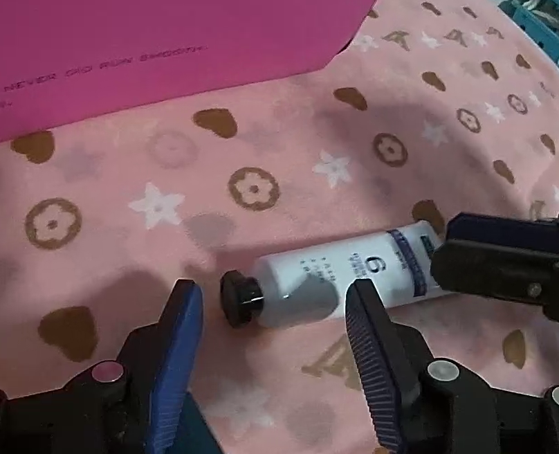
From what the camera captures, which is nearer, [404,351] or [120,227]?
[404,351]

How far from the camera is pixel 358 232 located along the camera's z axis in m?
0.17

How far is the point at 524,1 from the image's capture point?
74.9 centimetres

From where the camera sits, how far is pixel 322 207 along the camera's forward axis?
175 mm

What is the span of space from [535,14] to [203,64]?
0.84 meters

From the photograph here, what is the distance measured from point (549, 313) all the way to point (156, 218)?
0.461 ft

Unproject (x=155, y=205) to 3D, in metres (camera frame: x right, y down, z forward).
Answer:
(-0.046, -0.007, 0.152)

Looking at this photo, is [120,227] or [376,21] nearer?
[120,227]

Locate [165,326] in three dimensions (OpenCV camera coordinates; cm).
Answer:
(-2.7, 2.4, 9.7)

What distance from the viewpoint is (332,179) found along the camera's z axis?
0.607 ft

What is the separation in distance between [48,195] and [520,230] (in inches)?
7.68

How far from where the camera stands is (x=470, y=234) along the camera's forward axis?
179 millimetres

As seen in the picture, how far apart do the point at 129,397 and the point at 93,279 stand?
2.57 inches

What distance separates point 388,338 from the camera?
9.1 cm

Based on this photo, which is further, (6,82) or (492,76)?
(492,76)

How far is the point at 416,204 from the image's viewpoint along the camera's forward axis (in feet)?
0.63

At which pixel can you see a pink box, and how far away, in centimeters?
(52, 0), 10.2 centimeters

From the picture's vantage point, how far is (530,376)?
162mm
